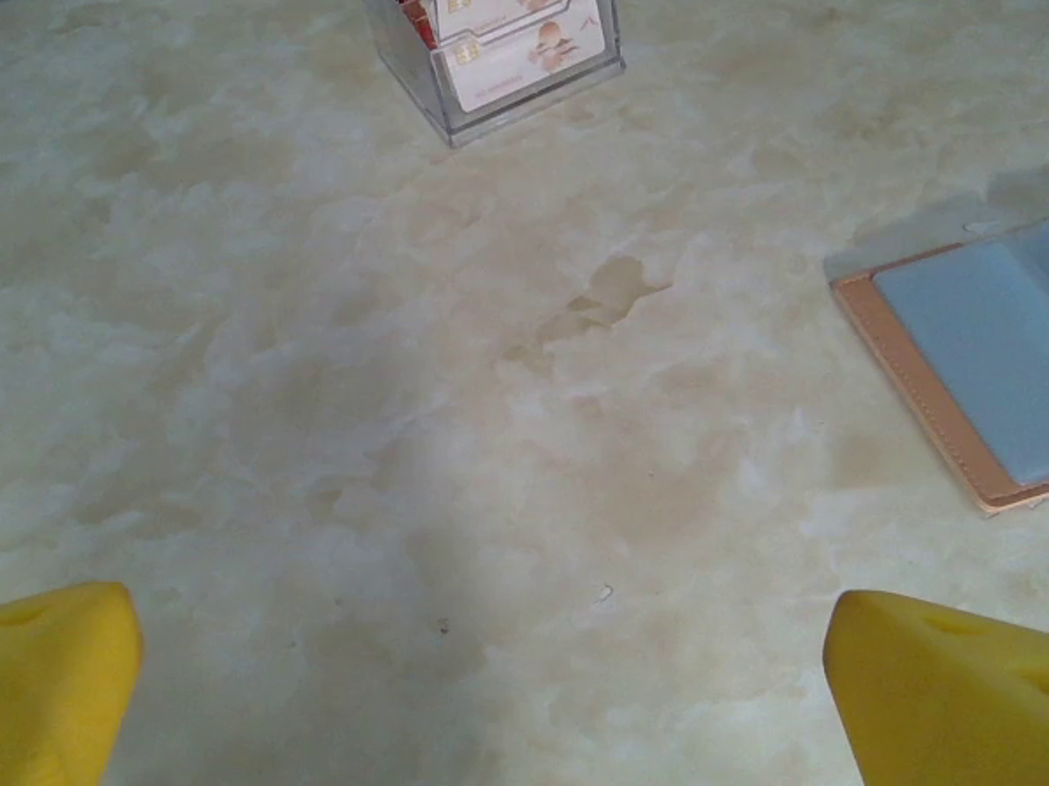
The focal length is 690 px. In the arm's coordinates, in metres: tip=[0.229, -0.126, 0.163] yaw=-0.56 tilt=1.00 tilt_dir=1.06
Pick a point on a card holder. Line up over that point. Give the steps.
Card holder: at (438, 74)
Going straight down, the gripper lands at: (515, 717)
Gap right in the picture ≈ -0.029 m
Gap up in the picture ≈ 0.277 m
Picture right, in the arm's axes = (cos(yaw), sin(yaw)) = (cos(-0.56), sin(-0.56)) = (0.847, -0.531)
Picture up, in the arm's axes = (-sin(yaw), cos(yaw)) = (0.531, 0.847)
Move = gap right × picture right + gap up × picture up = -0.029 × (0.847, -0.531) + 0.277 × (0.531, 0.847) = (0.123, 0.250) m
New position = tip + move = (0.229, -0.126) + (0.123, 0.250) = (0.352, 0.124) m
Distance to move = √(0.123² + 0.250²) = 0.279 m
Lined up before the move (within 0.02 m)? 0.279 ≥ 0.02, so no
